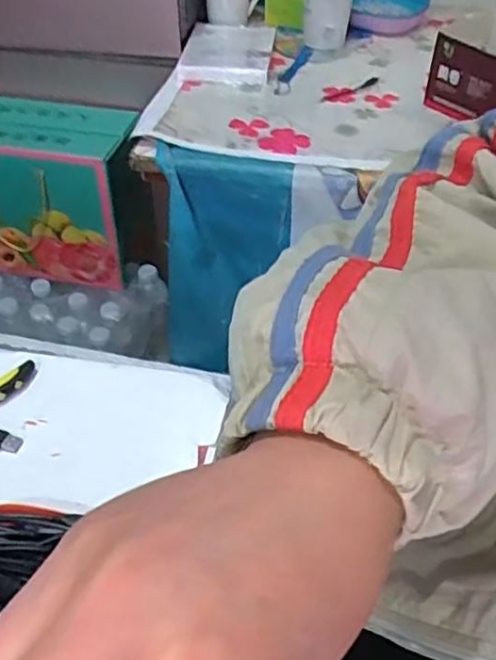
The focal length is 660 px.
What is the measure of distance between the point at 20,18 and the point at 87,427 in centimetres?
71.9

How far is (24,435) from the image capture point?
521 mm

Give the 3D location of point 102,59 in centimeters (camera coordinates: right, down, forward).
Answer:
(-21.3, -39.4, 99.0)

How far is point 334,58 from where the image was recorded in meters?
0.993

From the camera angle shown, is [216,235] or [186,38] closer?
[216,235]

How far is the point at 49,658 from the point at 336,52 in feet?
3.310

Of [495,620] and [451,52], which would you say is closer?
[495,620]

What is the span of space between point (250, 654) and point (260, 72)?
0.898 m

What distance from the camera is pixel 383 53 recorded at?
1018mm

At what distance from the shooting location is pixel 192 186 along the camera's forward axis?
812mm

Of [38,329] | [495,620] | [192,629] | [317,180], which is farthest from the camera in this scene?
[38,329]

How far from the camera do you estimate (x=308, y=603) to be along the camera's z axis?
15.7 centimetres

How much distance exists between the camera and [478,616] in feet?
0.916

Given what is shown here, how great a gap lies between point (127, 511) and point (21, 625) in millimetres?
37

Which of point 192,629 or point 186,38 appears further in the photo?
point 186,38

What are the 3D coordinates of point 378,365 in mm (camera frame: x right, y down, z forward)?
(40, 11, 203)

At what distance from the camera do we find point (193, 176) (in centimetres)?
80.0

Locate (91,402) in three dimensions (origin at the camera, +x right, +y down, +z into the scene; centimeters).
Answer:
(-12.5, 5.8, 53.0)

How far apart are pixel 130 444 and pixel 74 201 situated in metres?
0.571

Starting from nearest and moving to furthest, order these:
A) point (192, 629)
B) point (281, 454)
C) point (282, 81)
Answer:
1. point (192, 629)
2. point (281, 454)
3. point (282, 81)

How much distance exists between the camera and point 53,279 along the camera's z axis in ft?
3.613

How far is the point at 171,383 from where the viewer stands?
53.8 cm

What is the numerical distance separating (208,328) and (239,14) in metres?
0.494
